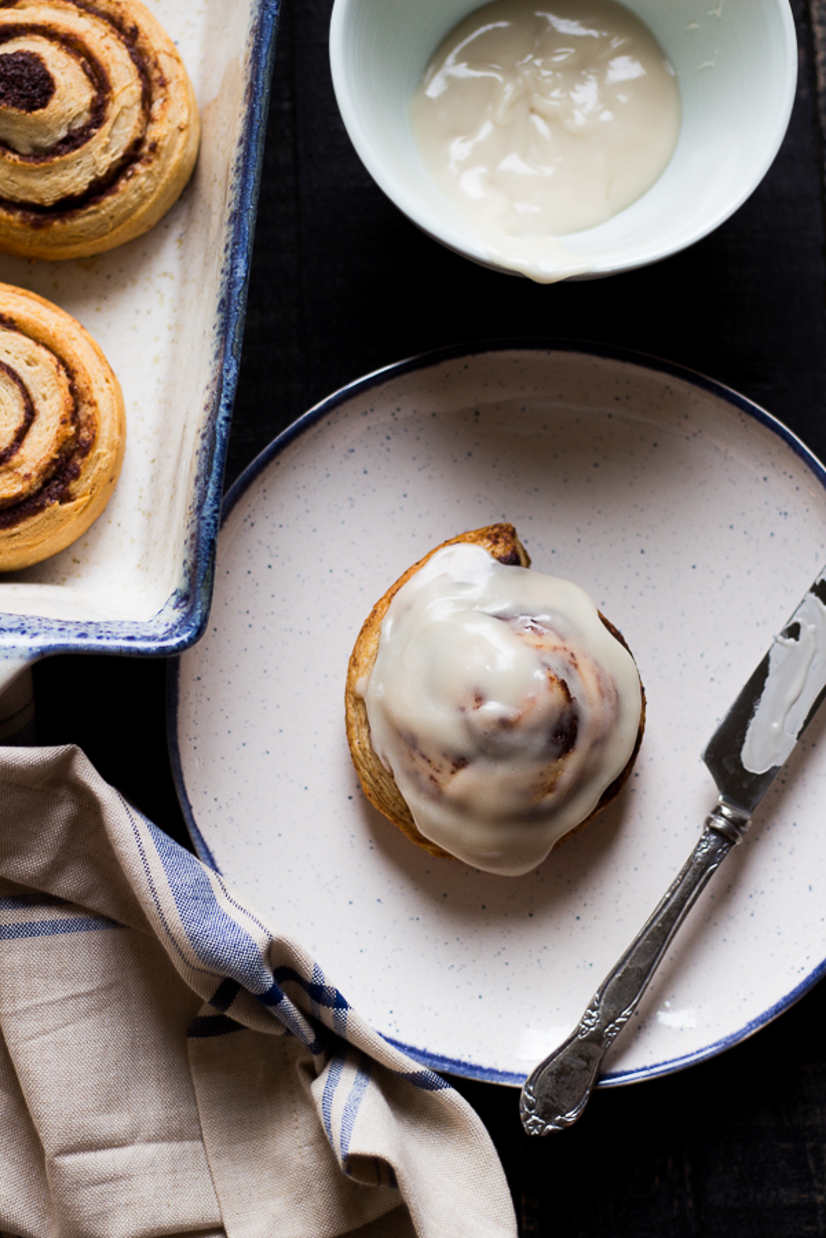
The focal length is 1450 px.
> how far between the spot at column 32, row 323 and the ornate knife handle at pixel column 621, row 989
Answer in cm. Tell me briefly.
approx 23.0 cm
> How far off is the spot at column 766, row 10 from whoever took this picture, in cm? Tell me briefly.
Somewhere near 36.3 cm.
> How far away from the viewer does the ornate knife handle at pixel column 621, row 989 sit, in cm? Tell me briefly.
Roughly 37.9 cm from the viewpoint.
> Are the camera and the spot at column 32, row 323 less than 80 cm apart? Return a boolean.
True
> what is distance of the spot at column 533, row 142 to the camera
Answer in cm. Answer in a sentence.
I'd estimate 37.3 cm.
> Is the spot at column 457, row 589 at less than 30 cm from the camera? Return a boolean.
False
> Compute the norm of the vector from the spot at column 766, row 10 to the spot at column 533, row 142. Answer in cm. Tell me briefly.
About 6.5 cm apart.
